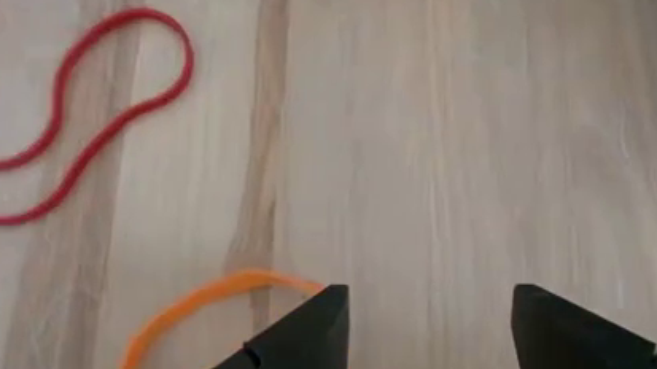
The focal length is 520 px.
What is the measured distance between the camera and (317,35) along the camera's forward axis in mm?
176

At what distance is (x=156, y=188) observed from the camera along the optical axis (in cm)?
16.1

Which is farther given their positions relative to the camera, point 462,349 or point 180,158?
point 180,158

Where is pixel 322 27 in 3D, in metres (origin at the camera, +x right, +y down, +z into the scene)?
(-0.002, -0.052, 0.177)

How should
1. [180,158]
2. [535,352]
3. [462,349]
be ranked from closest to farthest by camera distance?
[535,352] < [462,349] < [180,158]

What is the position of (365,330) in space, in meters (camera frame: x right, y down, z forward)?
(0.011, 0.042, 0.145)

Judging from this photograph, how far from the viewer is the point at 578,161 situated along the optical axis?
0.527ft

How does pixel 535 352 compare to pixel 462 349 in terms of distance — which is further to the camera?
pixel 462 349

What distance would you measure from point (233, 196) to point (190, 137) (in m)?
0.024

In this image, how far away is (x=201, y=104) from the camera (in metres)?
0.169

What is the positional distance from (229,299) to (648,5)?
0.574ft

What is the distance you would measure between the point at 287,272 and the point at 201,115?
5.7cm

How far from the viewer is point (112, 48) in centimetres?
17.7

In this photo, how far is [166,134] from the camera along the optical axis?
6.54 inches

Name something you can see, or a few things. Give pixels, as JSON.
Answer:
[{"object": "orange rubber band", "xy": [193, 323]}]

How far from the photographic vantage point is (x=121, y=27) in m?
0.179

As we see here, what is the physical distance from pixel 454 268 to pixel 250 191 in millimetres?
66

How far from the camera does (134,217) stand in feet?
0.518
